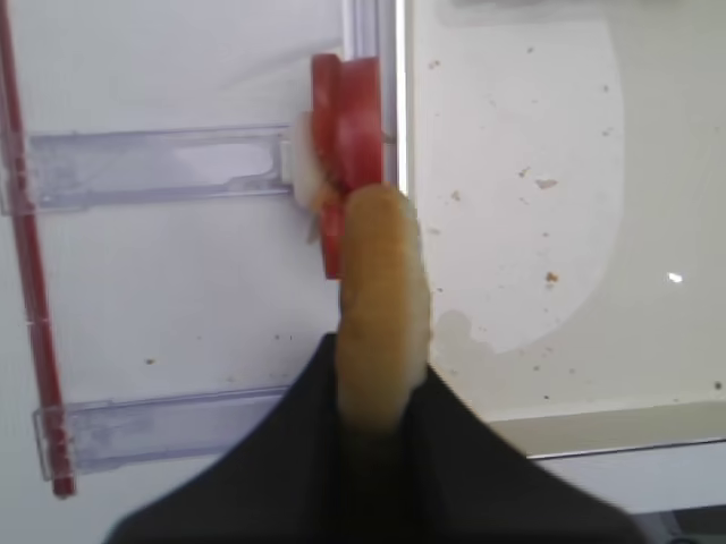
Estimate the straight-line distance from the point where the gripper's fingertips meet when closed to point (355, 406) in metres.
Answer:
0.029

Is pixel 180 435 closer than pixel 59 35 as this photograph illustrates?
No

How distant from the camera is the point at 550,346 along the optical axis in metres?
0.303

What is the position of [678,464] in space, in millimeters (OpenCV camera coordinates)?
(183, 127, 326)

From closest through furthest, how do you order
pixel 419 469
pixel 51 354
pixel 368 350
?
pixel 419 469 < pixel 368 350 < pixel 51 354

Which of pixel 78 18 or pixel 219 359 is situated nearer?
pixel 78 18

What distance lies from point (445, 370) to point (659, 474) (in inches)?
5.74

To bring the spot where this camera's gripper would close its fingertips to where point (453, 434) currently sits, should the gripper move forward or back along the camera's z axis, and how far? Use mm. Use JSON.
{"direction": "back", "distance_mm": 44}

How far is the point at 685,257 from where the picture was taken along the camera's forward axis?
0.976 ft

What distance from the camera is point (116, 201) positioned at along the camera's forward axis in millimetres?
274

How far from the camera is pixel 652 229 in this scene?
11.53 inches

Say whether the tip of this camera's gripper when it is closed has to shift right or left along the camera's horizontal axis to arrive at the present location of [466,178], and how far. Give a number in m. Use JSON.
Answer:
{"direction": "right", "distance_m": 0.051}

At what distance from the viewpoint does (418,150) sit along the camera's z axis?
27.7 cm

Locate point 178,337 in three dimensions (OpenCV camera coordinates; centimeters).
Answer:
(-9.6, 4.7, 29.0)

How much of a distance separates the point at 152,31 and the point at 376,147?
13.4 cm

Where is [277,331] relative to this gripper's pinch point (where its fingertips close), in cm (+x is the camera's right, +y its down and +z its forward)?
(-4.7, 1.7, 17.2)

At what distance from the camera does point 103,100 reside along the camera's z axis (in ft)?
0.868

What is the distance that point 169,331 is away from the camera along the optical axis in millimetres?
289

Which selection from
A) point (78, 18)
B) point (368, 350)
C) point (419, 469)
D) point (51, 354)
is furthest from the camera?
point (51, 354)

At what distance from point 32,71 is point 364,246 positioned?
23.3cm

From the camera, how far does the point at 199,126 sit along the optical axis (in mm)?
269

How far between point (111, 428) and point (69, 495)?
0.152 feet

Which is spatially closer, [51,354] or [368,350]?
[368,350]

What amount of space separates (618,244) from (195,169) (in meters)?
0.220

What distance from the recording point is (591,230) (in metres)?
0.291

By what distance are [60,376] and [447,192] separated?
22.1cm

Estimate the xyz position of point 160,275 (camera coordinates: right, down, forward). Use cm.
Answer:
(-10.3, 1.5, 28.3)
